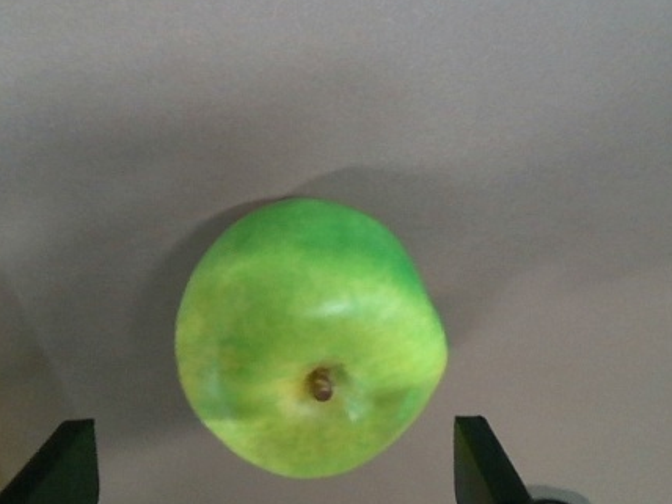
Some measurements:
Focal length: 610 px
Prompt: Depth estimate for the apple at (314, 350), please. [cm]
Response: 15.8cm

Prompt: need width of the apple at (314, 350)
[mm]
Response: 78mm

